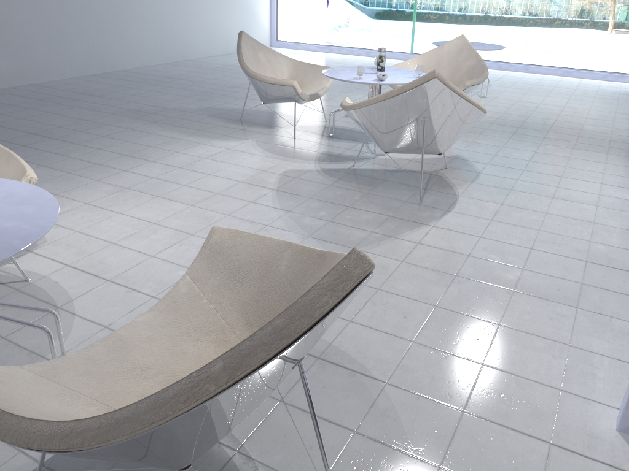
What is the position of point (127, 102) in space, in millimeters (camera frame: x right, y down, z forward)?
(-1850, -1316, 5389)

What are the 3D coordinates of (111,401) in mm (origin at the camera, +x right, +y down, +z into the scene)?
(-458, 375, 1228)

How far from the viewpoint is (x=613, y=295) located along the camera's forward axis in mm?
2313

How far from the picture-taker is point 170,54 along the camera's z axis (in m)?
7.86

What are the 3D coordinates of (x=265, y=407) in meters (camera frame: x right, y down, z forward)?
(-0.15, 0.52, 1.64)

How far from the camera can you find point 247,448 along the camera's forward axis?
1.50 meters

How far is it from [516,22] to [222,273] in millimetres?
9482

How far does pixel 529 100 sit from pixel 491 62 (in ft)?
8.10

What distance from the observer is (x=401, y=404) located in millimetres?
1675

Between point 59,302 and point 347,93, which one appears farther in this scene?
point 347,93

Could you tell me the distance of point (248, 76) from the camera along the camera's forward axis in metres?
4.29

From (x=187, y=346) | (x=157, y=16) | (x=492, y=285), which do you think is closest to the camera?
(x=187, y=346)

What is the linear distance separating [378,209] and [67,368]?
6.85 feet

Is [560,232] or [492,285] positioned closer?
[492,285]

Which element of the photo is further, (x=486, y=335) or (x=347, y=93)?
(x=347, y=93)

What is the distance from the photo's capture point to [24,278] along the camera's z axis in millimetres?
2282

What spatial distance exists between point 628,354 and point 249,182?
2265mm

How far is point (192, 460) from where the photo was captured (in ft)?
3.77

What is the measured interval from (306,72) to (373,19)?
6484mm

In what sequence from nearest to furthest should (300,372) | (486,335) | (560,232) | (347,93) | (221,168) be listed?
(300,372), (486,335), (560,232), (221,168), (347,93)

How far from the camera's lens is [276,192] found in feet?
10.8

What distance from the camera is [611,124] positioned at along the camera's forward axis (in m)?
5.22

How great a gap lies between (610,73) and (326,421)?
7839 millimetres
